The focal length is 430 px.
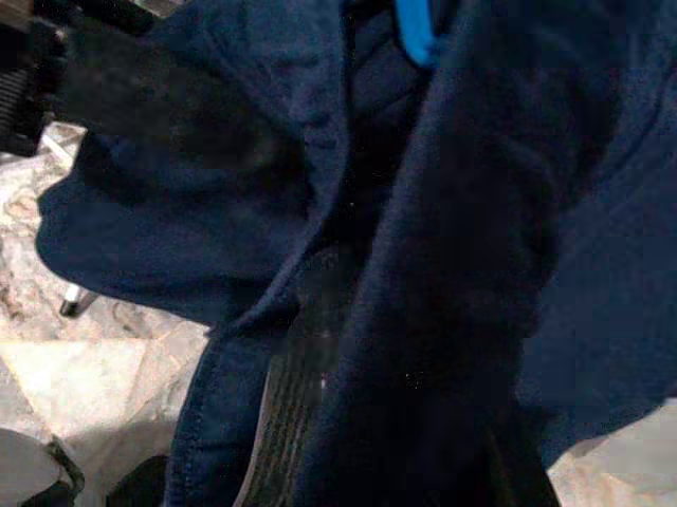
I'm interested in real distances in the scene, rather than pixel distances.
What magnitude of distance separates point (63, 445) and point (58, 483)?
373mm

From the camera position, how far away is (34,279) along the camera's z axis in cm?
87.4

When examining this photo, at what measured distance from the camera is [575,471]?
709 millimetres

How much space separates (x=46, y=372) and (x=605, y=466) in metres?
0.98

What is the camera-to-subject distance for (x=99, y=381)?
2.502 ft

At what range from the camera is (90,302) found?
0.84m

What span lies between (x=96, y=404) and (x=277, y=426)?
2.734 ft

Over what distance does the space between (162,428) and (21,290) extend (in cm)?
42.5

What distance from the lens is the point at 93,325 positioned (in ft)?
2.69

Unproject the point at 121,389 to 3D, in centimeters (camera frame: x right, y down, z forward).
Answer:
(-38.5, 24.8, 75.7)

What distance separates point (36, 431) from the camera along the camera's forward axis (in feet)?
2.35

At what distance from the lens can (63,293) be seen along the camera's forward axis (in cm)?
85.7

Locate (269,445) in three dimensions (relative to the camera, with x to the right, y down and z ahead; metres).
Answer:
(-0.009, 0.027, 0.058)

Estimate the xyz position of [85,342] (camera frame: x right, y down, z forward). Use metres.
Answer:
(-0.475, 0.175, 0.801)

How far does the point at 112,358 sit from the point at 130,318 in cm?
8.1

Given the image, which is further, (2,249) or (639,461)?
(2,249)

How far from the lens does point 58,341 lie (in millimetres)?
801

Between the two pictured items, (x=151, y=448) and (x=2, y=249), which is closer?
(x=151, y=448)

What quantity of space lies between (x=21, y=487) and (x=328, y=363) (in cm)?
42.9

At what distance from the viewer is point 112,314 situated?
835 millimetres
